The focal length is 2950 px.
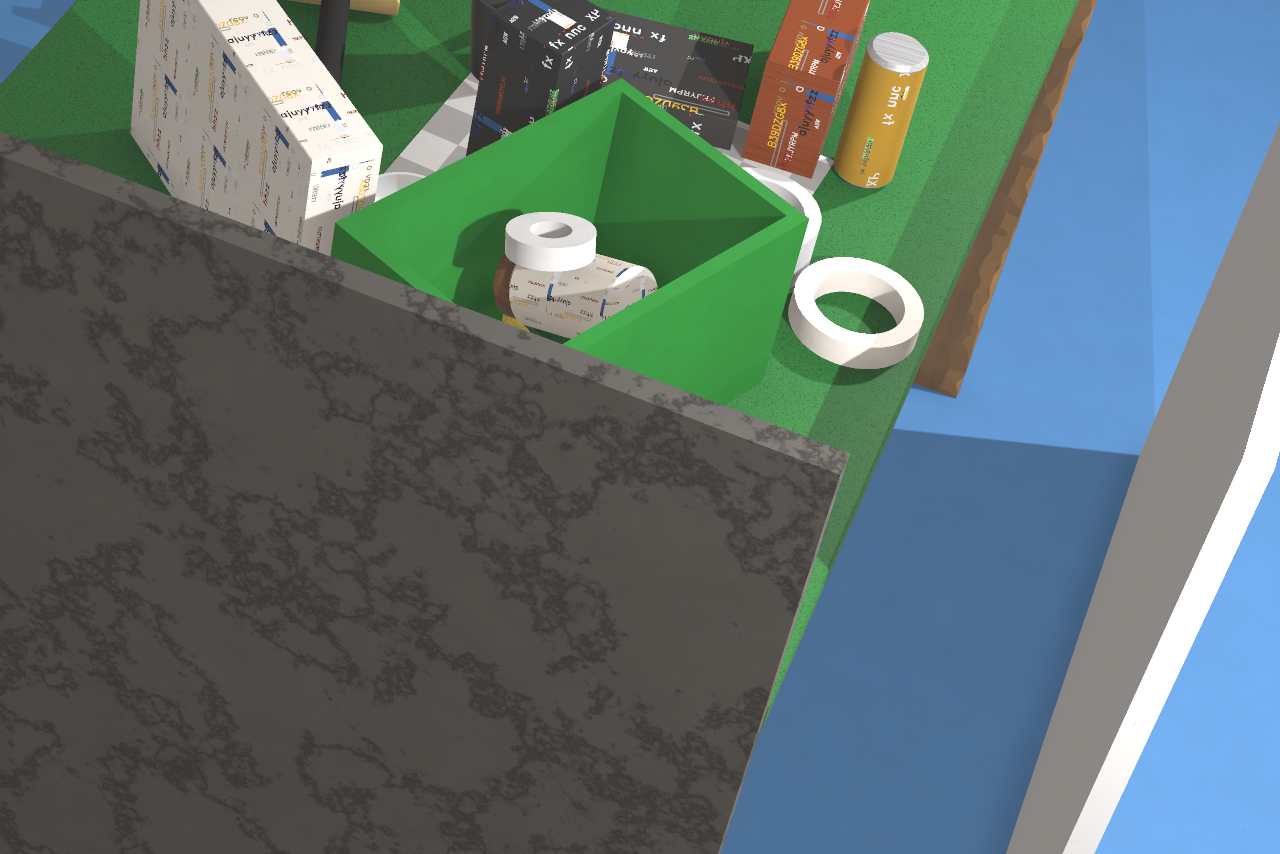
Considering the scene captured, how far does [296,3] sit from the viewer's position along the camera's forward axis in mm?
2573

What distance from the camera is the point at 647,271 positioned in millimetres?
2200

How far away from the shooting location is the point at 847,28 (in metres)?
2.506

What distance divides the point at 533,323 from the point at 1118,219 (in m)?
1.616

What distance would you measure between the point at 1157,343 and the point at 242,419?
190.0 cm

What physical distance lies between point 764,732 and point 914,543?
0.341 metres

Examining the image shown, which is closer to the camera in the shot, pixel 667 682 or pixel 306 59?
pixel 667 682

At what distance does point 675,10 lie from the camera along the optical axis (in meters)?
2.665

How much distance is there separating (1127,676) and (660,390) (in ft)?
1.777

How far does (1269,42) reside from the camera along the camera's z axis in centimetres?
402.3

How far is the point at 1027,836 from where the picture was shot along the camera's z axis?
2.639 m

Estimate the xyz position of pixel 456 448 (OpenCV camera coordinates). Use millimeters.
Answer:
(-112, 13, 1793)

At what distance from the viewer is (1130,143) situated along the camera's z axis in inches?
149.72

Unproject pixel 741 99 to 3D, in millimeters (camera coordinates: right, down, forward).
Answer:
(87, -282, 2534)

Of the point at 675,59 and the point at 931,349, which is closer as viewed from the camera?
the point at 675,59

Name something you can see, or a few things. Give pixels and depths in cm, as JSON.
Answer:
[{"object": "can", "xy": [880, 110], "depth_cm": 246.5}]

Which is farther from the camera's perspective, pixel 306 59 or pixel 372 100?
pixel 372 100

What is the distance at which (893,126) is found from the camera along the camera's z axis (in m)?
2.478
